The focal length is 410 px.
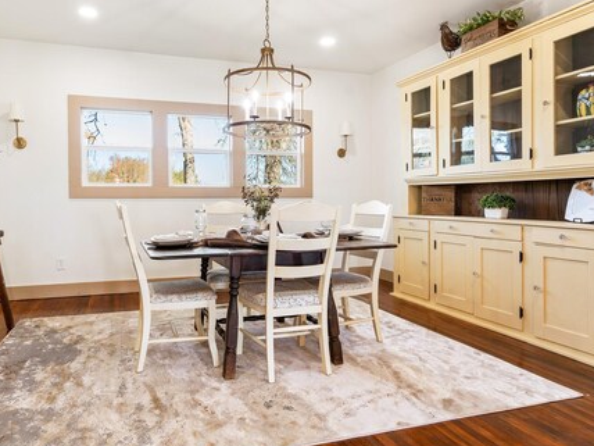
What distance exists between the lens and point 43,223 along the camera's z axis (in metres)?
4.09

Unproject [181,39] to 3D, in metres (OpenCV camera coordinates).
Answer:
(-1.23, -1.93, 4.12)

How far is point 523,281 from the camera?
329 cm

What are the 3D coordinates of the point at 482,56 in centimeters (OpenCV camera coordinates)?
(153, -141, 367)

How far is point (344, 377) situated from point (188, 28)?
11.1 ft

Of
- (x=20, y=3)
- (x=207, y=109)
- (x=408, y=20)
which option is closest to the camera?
(x=20, y=3)

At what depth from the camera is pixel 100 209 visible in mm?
4314

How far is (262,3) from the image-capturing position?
11.3 ft

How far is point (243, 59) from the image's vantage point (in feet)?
15.9

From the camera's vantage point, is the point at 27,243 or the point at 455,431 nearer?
the point at 455,431

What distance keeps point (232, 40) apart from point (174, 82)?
89 cm

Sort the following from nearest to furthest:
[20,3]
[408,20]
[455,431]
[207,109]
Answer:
1. [455,431]
2. [20,3]
3. [408,20]
4. [207,109]

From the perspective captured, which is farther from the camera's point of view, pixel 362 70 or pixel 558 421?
pixel 362 70

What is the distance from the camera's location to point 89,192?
14.0ft

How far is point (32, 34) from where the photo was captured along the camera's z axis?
3.77 m

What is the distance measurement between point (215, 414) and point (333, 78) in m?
4.59

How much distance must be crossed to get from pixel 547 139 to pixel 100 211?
412 cm

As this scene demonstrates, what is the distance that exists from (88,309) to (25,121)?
2.10m

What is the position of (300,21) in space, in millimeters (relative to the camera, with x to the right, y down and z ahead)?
(17, -1912, 3870)

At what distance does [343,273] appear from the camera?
3222 millimetres

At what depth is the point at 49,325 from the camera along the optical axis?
3229 millimetres

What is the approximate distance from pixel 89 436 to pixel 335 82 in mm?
4906

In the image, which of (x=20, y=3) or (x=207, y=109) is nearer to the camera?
(x=20, y=3)
